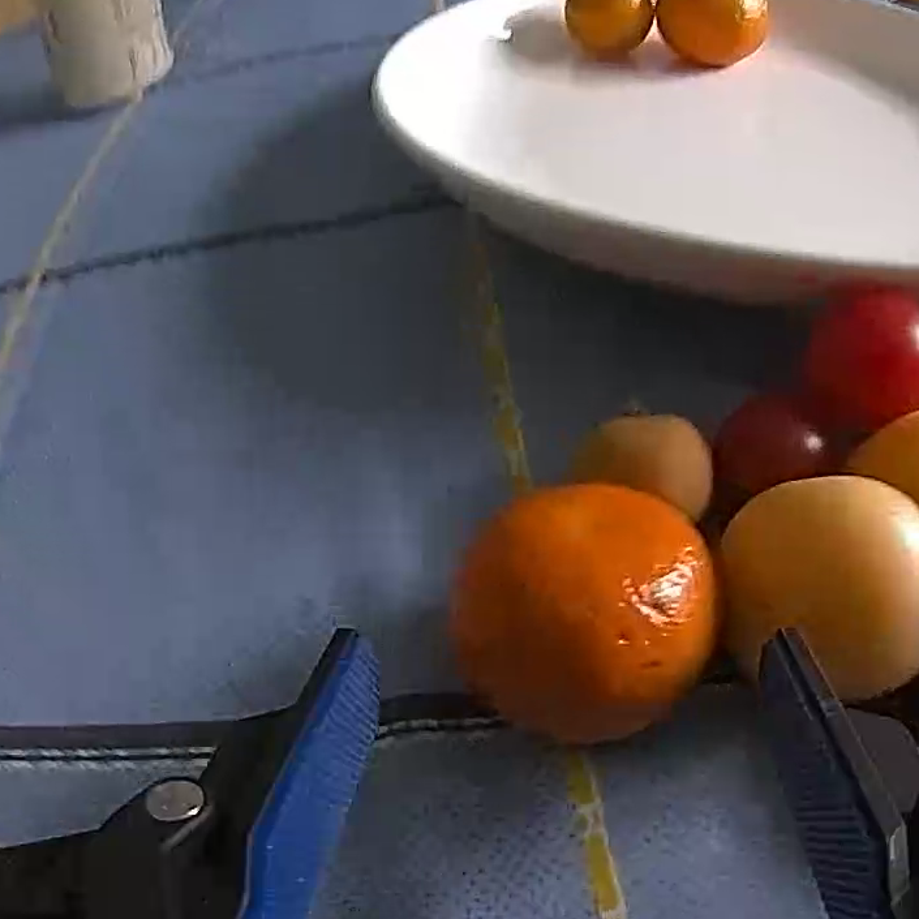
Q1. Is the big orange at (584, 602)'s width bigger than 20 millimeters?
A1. yes

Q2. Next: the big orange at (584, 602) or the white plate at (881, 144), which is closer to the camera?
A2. the big orange

